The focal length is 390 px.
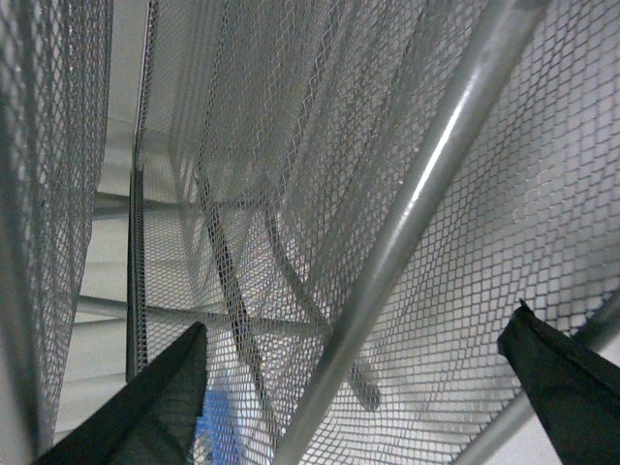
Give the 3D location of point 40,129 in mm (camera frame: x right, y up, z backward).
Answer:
(-73, 29, -103)

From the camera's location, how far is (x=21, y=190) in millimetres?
89

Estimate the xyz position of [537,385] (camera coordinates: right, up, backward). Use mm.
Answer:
(52, -34, -88)

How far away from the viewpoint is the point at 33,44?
0.096m

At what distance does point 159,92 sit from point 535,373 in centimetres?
33.8

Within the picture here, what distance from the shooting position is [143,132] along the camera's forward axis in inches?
13.45

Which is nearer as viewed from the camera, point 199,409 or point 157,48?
point 199,409

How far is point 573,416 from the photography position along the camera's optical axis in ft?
0.258

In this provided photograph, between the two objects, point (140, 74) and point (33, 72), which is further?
point (140, 74)

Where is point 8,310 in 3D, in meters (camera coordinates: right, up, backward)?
(-0.069, -0.017, -0.087)

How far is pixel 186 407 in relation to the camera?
0.084 metres

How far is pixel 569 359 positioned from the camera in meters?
0.079

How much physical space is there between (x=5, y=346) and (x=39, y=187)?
4.1 cm

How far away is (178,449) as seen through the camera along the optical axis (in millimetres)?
81

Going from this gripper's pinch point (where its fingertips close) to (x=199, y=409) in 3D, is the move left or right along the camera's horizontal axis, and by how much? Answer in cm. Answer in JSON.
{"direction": "left", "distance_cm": 3.4}

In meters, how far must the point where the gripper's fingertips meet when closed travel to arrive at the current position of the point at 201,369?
0.036

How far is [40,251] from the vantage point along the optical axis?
0.103 m

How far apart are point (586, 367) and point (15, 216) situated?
125mm

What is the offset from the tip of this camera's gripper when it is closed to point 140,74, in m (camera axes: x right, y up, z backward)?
(-0.148, 0.157, -0.216)

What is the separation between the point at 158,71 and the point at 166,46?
2.1cm

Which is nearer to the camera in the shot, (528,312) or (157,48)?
(528,312)

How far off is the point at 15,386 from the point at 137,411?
0.144 feet

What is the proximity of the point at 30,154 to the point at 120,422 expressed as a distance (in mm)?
69

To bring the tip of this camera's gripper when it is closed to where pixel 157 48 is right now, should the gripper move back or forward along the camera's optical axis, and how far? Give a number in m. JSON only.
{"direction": "forward", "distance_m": 0.208}

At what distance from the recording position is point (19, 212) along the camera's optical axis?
88mm
